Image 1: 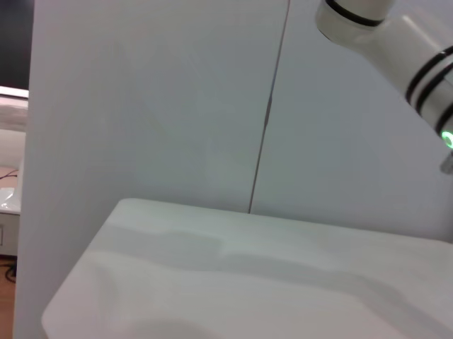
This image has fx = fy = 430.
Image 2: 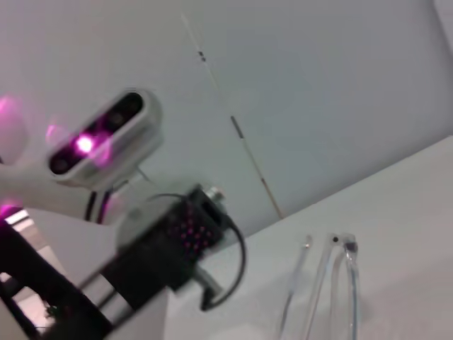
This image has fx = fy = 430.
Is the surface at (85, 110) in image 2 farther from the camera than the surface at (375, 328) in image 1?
Yes

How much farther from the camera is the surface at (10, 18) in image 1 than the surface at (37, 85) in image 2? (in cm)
123.7

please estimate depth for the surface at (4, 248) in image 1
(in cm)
142.2

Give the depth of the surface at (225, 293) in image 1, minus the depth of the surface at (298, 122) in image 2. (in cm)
-29.0

